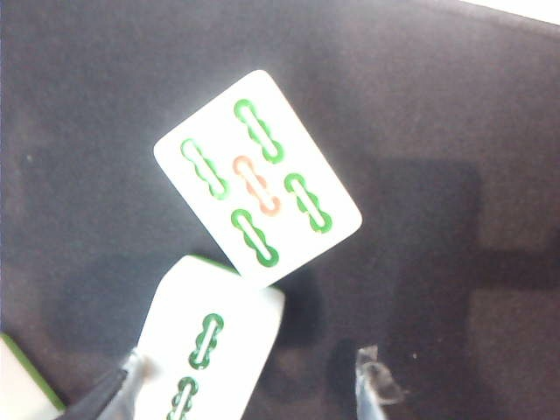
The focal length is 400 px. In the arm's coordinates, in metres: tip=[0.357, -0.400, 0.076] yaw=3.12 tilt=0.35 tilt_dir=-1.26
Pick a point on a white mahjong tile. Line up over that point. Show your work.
White mahjong tile: pixel (241, 159)
Spot straight below the gripper: (256, 350)
Offset right in the image ≈ -0.003 m
Offset up in the image ≈ 0.049 m
Image right, in the arm's axes = (cos(yaw), sin(yaw)) = (cos(3.12), sin(3.12)) = (-1.000, 0.022)
Image up, in the arm's axes = (-sin(yaw), cos(yaw)) = (-0.022, -1.000)
Move = offset right × image right + offset up × image up = -0.003 × (-1.000, 0.022) + 0.049 × (-0.022, -1.000) = (0.002, -0.049) m
Target = tip + move = (0.357, -0.400) + (0.002, -0.049) = (0.359, -0.449) m
Distance to move = √(0.002² + (-0.049)²) = 0.049 m
Lined up already (within 0.02 m)? 0.049 ≥ 0.02, so no
